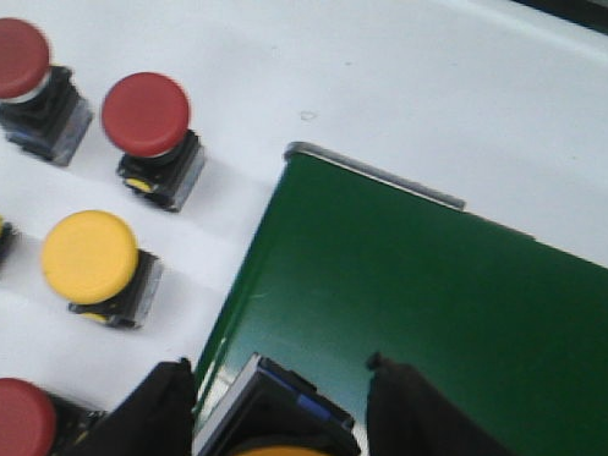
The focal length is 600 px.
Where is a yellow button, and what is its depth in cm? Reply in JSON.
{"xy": [89, 250], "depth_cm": 24.1}
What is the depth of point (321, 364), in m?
0.239
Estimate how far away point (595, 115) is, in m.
0.346
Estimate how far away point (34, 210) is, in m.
0.322
